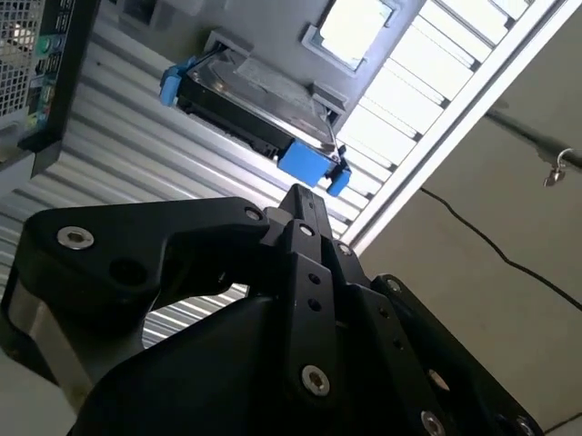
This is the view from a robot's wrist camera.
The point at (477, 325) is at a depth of 1652 mm.
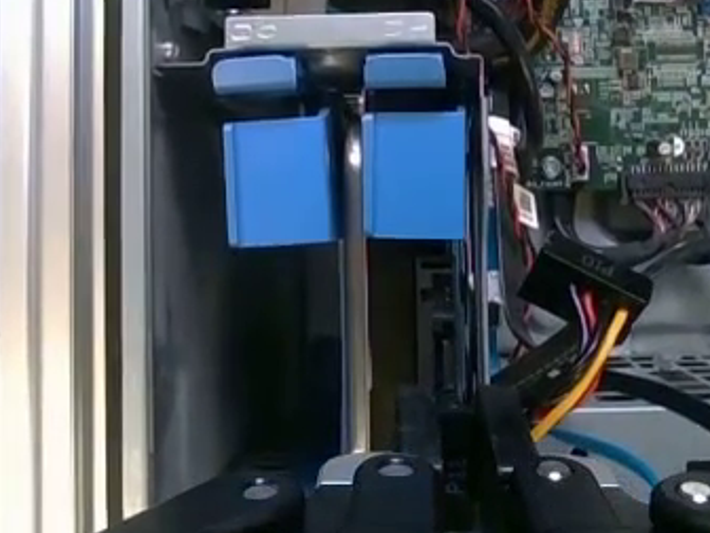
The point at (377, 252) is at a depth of 185 mm.
